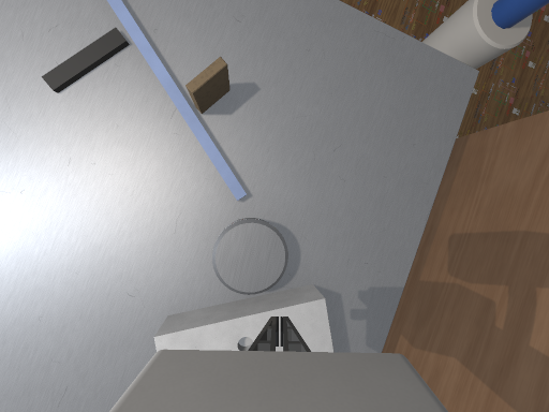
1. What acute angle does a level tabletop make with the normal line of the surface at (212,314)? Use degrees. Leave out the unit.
0
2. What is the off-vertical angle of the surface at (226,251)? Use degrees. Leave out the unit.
90
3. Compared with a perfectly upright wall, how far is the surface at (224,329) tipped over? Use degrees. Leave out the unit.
90
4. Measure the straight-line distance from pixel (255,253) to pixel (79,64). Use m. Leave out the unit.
0.28
